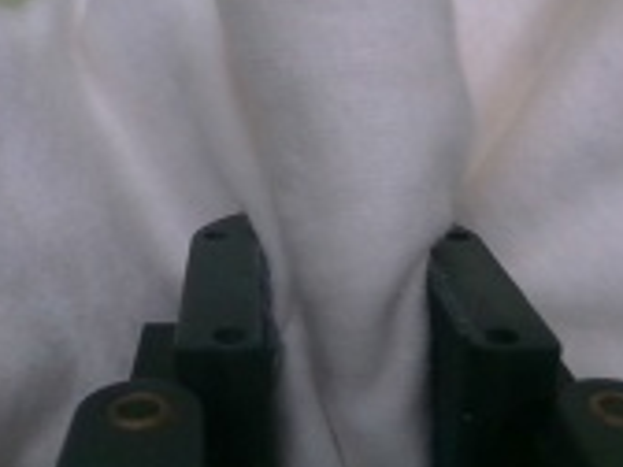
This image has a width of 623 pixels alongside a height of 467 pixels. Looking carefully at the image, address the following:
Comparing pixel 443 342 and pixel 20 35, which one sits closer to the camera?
pixel 443 342

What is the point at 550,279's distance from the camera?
97 mm

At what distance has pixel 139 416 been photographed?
7.1 cm

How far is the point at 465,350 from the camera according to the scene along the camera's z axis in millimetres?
76

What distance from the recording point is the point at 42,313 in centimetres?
10.3

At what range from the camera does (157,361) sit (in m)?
0.09

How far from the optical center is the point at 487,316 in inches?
3.16

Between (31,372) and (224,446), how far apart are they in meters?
0.04

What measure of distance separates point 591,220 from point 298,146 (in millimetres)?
36

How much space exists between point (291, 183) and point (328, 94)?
0.035ft

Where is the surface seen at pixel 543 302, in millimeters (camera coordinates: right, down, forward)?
(27, 8, 97)

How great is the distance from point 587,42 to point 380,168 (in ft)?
0.10

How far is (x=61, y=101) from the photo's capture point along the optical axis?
0.10 metres

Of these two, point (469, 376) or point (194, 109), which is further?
point (194, 109)

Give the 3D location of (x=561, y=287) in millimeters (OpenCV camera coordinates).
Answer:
(29, 6, 97)

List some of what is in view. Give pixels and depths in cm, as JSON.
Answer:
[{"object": "white cloth", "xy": [38, 242], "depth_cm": 10.2}]

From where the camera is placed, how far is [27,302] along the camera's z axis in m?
0.10
